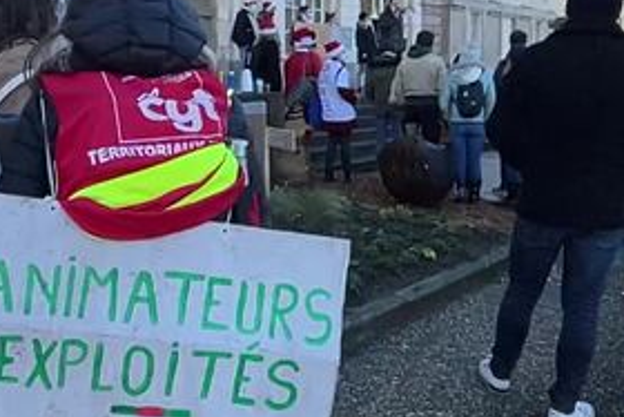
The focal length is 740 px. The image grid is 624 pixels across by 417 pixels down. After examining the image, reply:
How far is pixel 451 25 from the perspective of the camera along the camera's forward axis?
2402 centimetres

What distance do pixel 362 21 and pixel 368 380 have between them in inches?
525

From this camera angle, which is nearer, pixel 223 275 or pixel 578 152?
pixel 223 275

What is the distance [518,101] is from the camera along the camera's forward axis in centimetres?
348

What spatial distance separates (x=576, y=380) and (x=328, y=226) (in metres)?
2.63

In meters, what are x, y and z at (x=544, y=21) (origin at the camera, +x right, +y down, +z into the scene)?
(9.39, -7.69, 30.91)

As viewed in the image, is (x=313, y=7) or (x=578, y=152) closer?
(x=578, y=152)

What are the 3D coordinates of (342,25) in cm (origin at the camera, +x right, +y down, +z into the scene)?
(76, -487, 1950)

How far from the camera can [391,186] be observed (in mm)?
7713

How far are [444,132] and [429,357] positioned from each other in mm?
5966

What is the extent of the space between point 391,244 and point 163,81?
458 centimetres

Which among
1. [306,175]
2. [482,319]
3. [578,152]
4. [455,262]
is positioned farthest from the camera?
[306,175]

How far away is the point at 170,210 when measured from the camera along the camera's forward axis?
1586 millimetres

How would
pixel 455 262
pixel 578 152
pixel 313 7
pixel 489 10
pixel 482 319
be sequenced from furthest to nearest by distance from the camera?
pixel 489 10 → pixel 313 7 → pixel 455 262 → pixel 482 319 → pixel 578 152

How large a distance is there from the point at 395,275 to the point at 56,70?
4.12 m

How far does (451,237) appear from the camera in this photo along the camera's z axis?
6.61 metres

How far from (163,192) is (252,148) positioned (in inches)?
20.4

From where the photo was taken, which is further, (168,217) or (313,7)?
(313,7)

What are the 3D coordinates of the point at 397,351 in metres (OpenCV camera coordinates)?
(0.49, 0.83, 4.48)

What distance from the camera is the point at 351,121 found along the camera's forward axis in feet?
29.3

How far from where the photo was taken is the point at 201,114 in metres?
1.71

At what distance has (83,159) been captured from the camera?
160 cm

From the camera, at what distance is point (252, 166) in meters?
2.03
